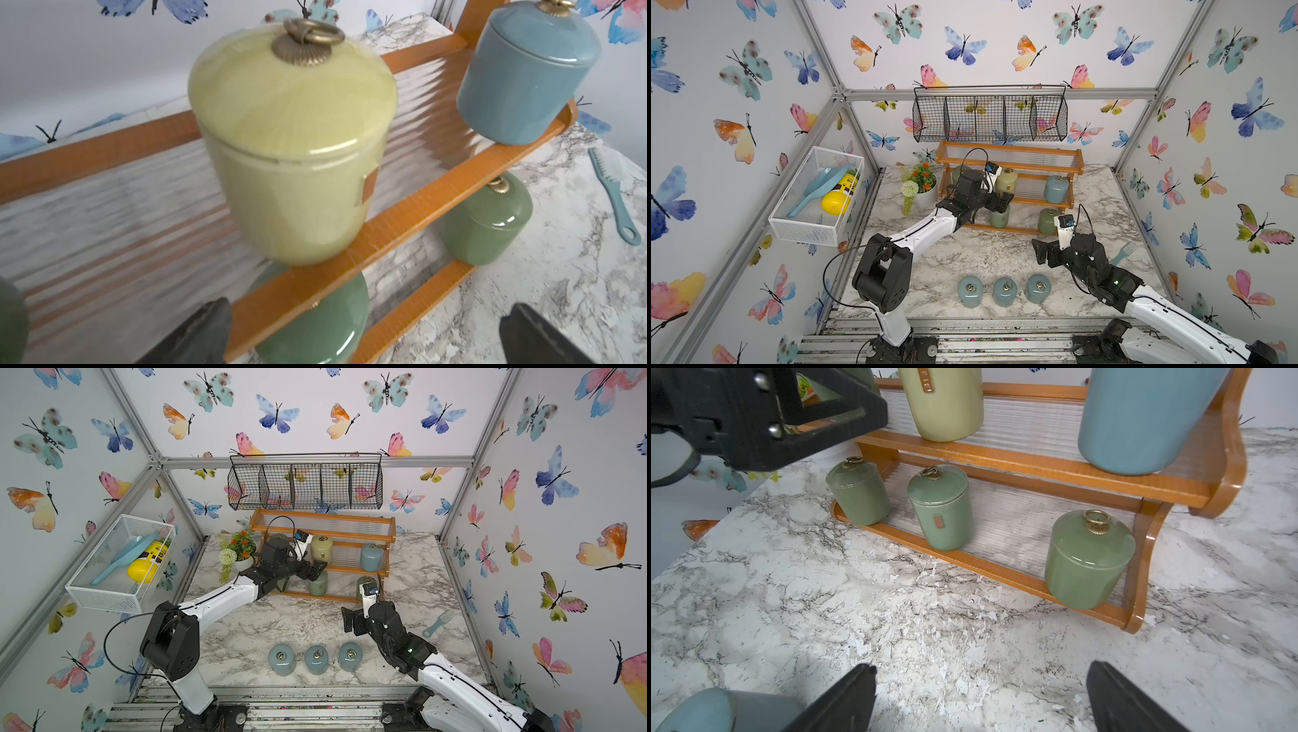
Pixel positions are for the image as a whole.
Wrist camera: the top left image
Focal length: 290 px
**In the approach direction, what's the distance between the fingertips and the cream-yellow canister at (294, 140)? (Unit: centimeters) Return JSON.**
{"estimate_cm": 2.0}

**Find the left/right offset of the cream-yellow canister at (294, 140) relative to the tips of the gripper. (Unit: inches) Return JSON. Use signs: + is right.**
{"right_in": -0.8}

